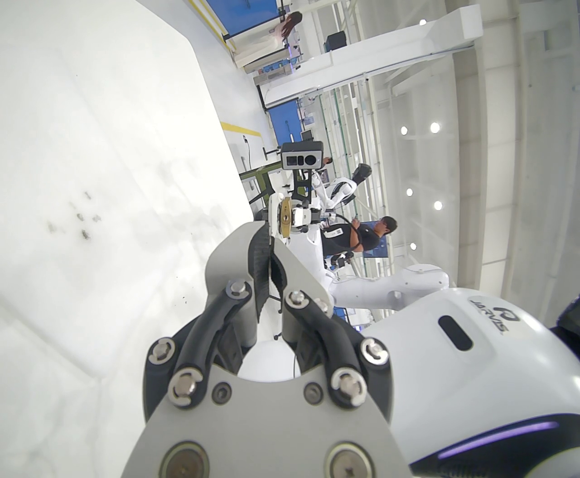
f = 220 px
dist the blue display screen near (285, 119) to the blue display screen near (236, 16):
230.4 cm
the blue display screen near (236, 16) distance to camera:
298.4 cm
